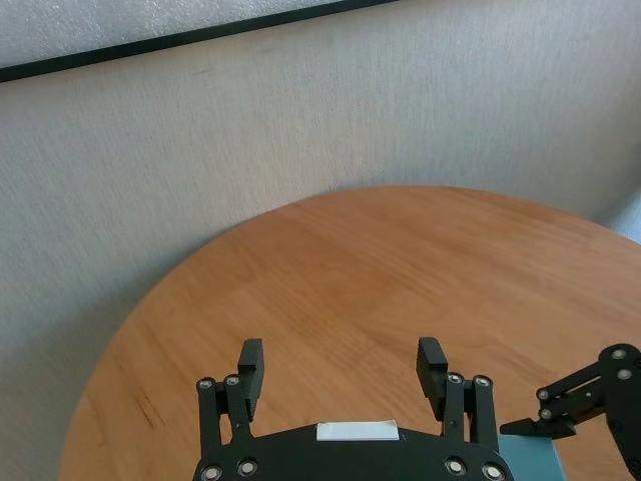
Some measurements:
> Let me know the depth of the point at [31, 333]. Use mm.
Roughly 511 millimetres from the viewpoint.
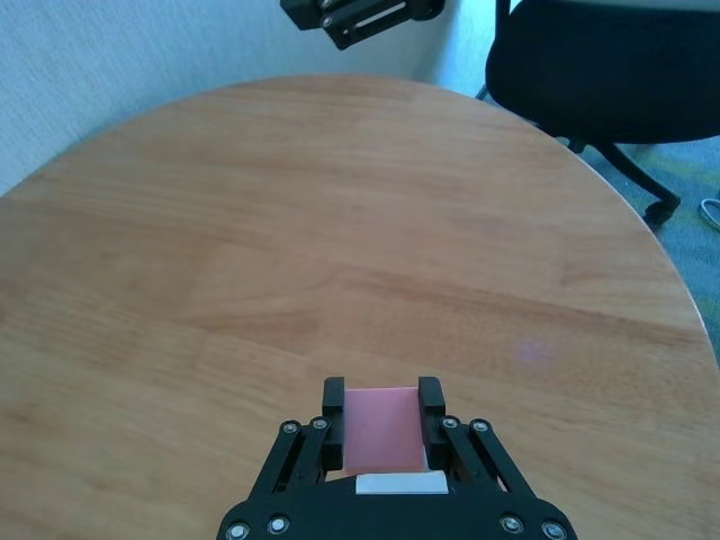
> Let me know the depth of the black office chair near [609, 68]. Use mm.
Roughly 923 millimetres from the viewpoint.
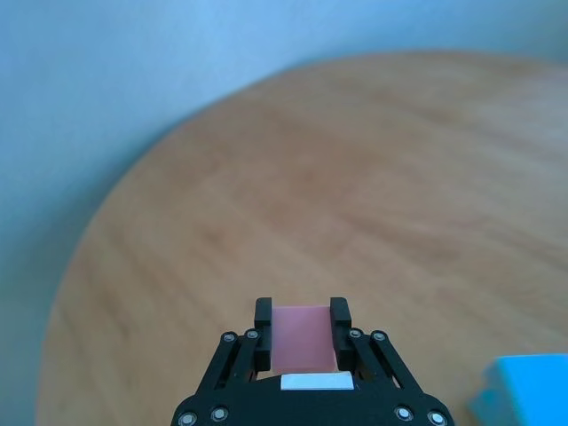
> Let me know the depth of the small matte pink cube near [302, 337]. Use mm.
Roughly 162 millimetres from the viewpoint.
